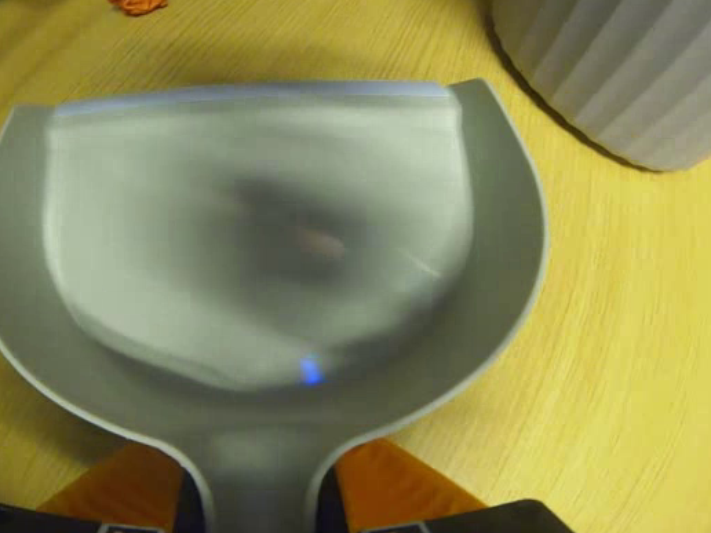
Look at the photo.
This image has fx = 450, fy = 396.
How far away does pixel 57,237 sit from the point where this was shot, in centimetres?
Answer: ~14 centimetres.
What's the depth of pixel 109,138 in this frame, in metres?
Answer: ~0.15 metres.
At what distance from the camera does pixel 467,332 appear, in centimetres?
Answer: ~13 centimetres.
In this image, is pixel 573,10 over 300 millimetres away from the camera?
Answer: No.
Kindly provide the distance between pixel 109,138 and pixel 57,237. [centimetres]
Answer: ~5 centimetres.
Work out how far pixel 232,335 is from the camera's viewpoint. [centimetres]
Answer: ~14 centimetres.
